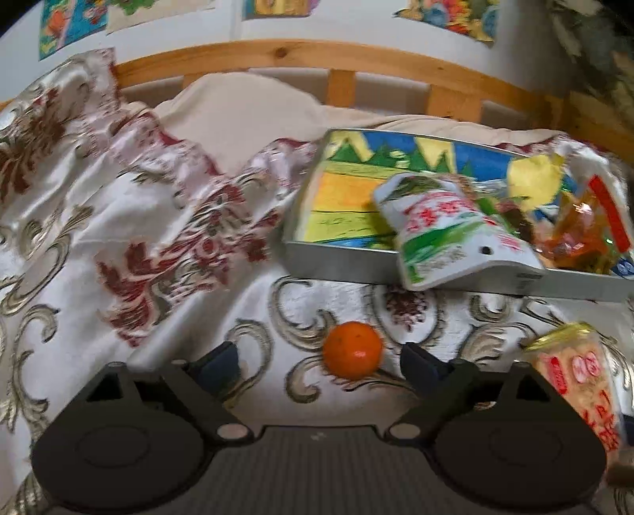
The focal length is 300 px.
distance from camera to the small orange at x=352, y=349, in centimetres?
Approximately 15.0 cm.

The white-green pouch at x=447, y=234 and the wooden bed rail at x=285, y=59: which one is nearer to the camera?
The closer one is the white-green pouch.

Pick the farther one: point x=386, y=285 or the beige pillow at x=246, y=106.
The beige pillow at x=246, y=106 is the farther one.

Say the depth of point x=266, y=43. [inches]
It's roughly 14.5 in from the lens.

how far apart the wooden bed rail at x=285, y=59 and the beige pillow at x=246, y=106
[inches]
I get 5.2 in.

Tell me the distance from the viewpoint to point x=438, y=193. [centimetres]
19.2 cm.

